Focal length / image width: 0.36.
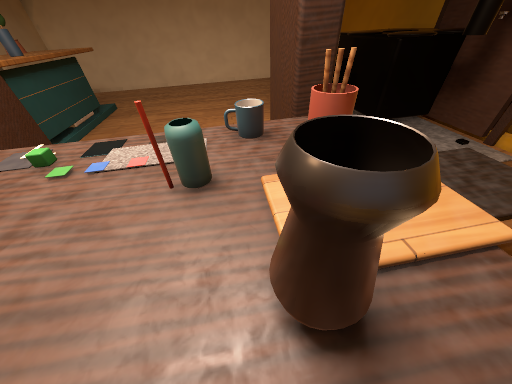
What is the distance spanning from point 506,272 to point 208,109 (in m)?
3.689

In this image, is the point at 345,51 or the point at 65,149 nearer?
the point at 65,149

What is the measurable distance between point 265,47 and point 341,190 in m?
5.966

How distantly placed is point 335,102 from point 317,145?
36.0 centimetres

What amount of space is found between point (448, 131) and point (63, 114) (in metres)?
4.567

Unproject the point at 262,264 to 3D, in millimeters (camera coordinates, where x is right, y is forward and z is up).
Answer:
(9, 290, -105)

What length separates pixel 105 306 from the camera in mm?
255

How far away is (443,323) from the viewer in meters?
0.224

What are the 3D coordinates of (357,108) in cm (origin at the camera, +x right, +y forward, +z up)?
(139.8, 276.4, 115.0)

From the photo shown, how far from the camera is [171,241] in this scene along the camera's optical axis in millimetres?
330

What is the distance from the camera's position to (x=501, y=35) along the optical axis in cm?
181.5

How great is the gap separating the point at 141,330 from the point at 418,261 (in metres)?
0.370

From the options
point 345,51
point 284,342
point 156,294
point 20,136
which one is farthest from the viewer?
point 345,51

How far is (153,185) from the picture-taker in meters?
0.454

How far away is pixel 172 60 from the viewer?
15.576ft

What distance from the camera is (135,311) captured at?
0.817 ft

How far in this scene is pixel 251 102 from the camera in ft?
2.042

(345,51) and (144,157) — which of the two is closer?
(144,157)

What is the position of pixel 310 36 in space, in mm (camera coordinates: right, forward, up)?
(261, 963, 746)

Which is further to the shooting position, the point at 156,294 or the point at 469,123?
the point at 469,123

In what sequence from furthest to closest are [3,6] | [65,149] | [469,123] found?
[3,6] → [469,123] → [65,149]

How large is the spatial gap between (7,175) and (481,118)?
338.4cm

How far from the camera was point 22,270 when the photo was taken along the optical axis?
301 mm
